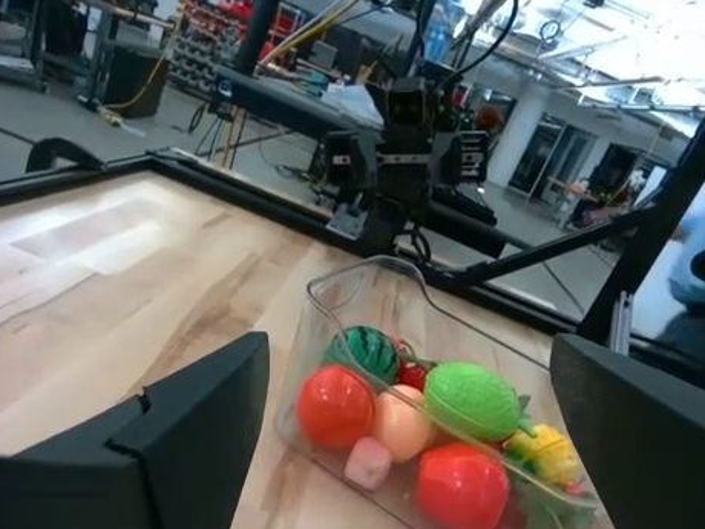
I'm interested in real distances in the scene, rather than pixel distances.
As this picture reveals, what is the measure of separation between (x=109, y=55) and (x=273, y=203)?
3.54 m

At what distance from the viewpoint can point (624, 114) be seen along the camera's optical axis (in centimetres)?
380.6

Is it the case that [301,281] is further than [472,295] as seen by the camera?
No

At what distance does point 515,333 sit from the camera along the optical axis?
0.54 m

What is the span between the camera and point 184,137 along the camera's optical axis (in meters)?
3.35

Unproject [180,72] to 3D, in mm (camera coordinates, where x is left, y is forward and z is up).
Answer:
(1253, 3642, 1396)

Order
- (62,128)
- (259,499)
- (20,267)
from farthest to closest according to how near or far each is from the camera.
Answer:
(62,128)
(20,267)
(259,499)

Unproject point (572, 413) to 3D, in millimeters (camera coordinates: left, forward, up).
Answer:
(-43, 96, -29)

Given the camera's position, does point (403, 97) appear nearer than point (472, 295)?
Yes

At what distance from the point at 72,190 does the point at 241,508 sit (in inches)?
14.35

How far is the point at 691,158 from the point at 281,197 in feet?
1.76

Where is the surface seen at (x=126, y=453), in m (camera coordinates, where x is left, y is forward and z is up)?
(0.026, 0.058, -0.022)

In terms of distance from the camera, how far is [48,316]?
1.043 feet

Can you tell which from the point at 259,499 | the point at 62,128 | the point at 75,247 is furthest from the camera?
the point at 62,128

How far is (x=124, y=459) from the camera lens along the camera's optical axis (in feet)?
0.19

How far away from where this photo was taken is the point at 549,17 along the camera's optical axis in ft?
12.85

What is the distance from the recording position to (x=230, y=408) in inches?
3.29

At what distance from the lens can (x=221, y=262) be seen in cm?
45.3

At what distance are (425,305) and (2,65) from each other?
392.6 centimetres

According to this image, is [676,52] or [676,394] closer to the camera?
[676,394]

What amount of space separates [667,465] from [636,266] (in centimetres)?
71.4

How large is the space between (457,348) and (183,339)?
9.74 inches

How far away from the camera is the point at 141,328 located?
338 millimetres
